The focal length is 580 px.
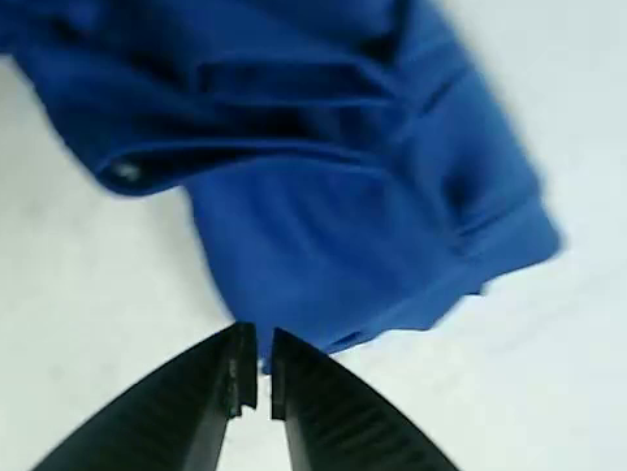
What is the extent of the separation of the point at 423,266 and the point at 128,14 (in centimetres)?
11.9

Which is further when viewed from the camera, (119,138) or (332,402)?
(119,138)

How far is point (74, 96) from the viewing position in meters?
0.176

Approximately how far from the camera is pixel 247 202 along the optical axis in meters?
0.186

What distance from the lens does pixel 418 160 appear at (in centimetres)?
18.8

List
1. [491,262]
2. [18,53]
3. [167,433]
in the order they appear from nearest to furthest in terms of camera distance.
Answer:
[167,433] < [18,53] < [491,262]

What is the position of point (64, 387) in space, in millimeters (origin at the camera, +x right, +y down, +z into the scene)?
(-96, 58, 220)

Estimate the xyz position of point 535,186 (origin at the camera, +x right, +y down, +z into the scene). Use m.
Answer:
(0.072, -0.016, 0.196)

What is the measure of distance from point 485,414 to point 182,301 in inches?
4.92

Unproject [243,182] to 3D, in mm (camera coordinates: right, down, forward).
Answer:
(-22, -16, 184)

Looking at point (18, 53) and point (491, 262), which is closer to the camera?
point (18, 53)

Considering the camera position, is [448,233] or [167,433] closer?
[167,433]

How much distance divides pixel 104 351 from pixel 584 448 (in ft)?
0.630

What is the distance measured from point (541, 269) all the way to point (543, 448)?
0.079 meters

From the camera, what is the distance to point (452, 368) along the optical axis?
22.2 cm

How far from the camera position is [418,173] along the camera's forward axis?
19.0cm

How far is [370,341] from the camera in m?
0.216

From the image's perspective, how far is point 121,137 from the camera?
17.5 cm

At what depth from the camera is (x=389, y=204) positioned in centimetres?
19.2

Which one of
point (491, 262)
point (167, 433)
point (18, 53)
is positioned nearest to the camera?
point (167, 433)

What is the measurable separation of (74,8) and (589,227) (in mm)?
177

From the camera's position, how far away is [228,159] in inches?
7.13
